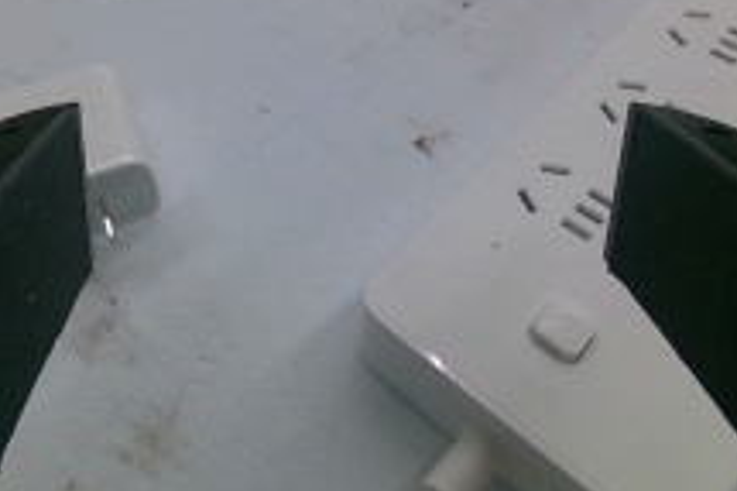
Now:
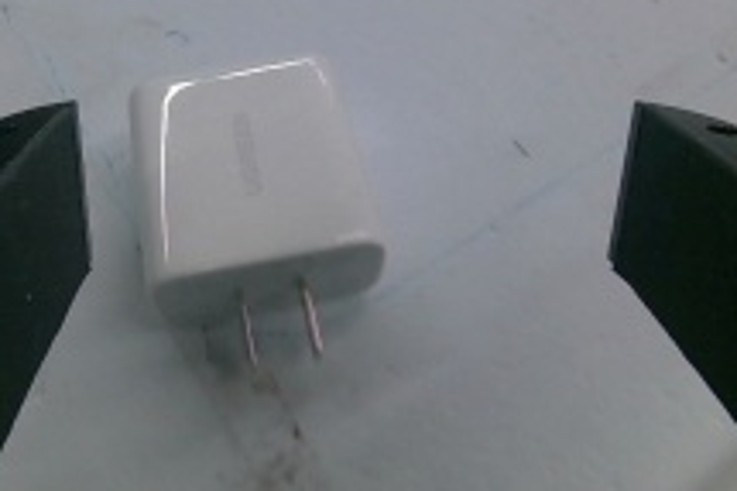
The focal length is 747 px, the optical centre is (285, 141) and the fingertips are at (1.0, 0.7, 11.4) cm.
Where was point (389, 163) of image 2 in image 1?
[173, 132]
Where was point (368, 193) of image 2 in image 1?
[140, 140]
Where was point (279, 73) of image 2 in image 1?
[77, 77]
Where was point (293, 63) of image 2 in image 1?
[88, 69]
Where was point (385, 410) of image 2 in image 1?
[173, 278]
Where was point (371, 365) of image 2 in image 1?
[162, 253]
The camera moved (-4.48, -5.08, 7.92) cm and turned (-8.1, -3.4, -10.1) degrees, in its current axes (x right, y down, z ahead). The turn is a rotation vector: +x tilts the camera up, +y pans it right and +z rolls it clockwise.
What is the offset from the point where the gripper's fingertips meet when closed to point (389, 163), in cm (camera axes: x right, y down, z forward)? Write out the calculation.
In image 1: (173, 132)
Lens distortion: small
Corrected for the turn = (173, 132) rotated by (8.1, 3.4, 10.1) degrees = (229, 11)
Shift in x = 229 - 389 = -160 px
Pixels from centre = 229 - 285 = -56 px
Depth = (focal length · move right - pixels from centre · move ahead) / shift = (747 · (-4.48) - (-56) · 7.92) / (-160) = (-3346.56 - (-443.52)) / (-160) = -2903.04 / (-160) = 18.1 cm
Right of the camera = (x - centre x) · depth / focal length = (389 - 285) · 18.1 / 747 = 2.5 cm
Down from the camera = (y - centre y) · depth / focal length = (163 - 141) · 18.1 / 747 = 0.5 cm
From the fingertips = (right, down, depth) - fingertips = (2.5, 0.5, 18.1) - (1.0, 0.7, 11.4) = (1.5, -0.2, 6.7) cm
Between the fingers? no
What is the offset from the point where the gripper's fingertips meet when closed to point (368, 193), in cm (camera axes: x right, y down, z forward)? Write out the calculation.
In image 1: (140, 140)
Lens distortion: small
Corrected for the turn = (140, 140) rotated by (8.1, 3.4, 10.1) degrees = (196, 13)
Shift in y = 13 - 193 = -180 px
Pixels from centre = 13 - 141 = -128 px
Depth = (focal length · move down - pixels from centre · move ahead) / shift = (747 · (-5.08) - (-128) · 7.92) / (-180) = (-3794.76 - (-1013.76)) / (-180) = -2781 / (-180) = 15.4 cm
Right of the camera = (x - centre x) · depth / focal length = (368 - 285) · 15.4 / 747 = 1.7 cm
Down from the camera = (y - centre y) · depth / focal length = (193 - 141) · 15.4 / 747 = 1.1 cm
From the fingertips = (right, down, depth) - fingertips = (1.7, 1.1, 15.4) - (1.0, 0.7, 11.4) = (0.7, 0.4, 4.0) cm
Between the fingers? no
